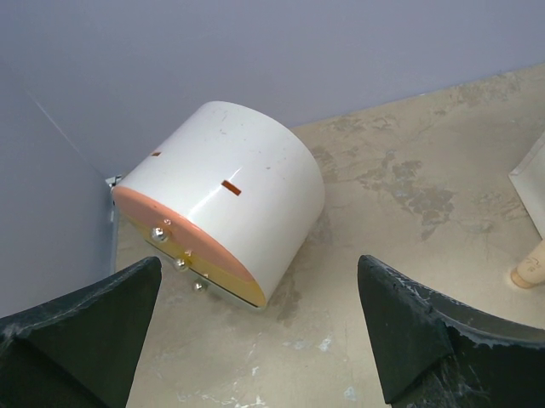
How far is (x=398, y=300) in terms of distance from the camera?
0.100 metres

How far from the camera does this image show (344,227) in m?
0.579

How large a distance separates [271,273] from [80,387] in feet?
1.026

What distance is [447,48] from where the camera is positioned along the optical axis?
2.194ft

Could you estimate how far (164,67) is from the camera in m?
0.574

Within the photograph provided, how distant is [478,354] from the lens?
6.2cm

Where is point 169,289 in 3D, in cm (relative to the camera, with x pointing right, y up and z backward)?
(-18.0, -13.9, -55.6)

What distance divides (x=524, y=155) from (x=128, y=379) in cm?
73.0

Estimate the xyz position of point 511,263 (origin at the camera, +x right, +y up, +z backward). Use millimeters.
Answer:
(361, -88, -504)

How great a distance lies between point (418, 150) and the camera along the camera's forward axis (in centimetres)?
65.1

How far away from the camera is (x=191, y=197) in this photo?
336 millimetres

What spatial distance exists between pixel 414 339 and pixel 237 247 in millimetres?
259

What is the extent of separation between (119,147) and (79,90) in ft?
0.451

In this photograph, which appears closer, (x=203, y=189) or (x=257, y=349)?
(x=203, y=189)

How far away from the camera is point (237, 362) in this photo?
0.478 metres

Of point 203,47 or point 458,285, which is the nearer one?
point 458,285

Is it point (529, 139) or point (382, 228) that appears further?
point (529, 139)

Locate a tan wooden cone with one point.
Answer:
(532, 265)
